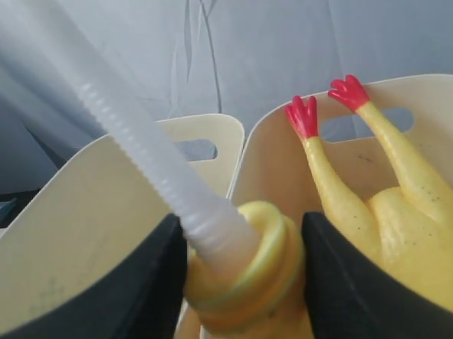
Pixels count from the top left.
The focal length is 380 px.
the white ribbed tube at <145, 156> L-R distance from jaws: 1.0 inches to the left
gripper-frame vertical shift to the white ribbed tube at <145, 156>: 1.3 inches up
the chicken at <253, 285> depth (from camera): 3.7 inches
the chicken at <253, 285> horizontal offset from tool tip: 0.1 inches to the right
